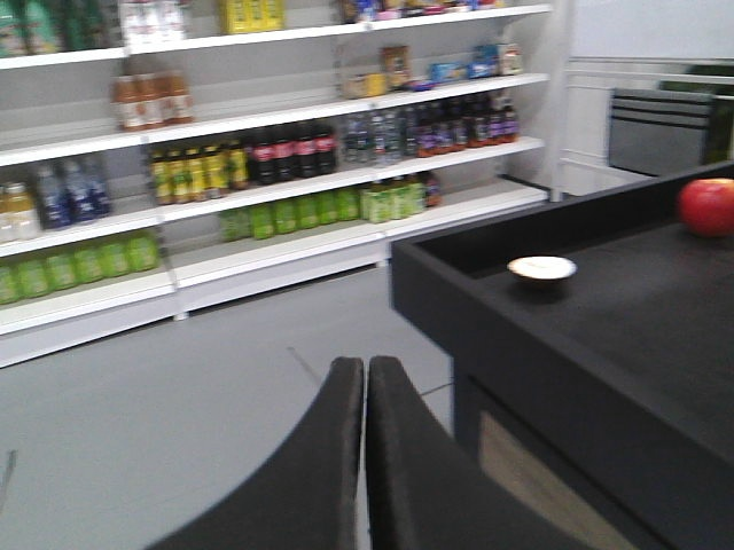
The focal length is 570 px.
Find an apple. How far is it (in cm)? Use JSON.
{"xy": [707, 206], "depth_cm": 83.2}
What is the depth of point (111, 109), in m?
2.329
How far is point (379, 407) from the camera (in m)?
0.095
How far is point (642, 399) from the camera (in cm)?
42.5
